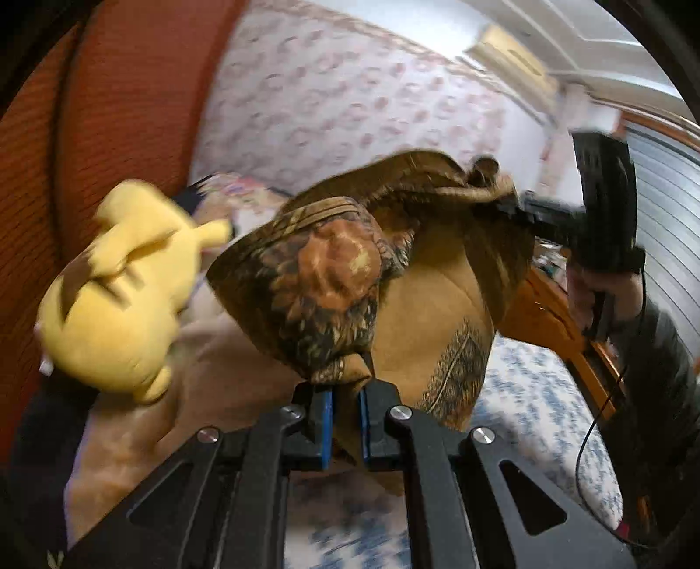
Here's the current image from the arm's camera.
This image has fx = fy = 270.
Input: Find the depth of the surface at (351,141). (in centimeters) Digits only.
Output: 174.4
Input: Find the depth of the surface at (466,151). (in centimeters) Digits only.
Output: 179.2
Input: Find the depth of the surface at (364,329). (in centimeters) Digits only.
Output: 10.0
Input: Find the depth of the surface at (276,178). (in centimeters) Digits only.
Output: 184.7
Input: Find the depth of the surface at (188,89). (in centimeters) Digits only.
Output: 61.1
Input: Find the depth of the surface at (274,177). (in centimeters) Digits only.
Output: 183.7
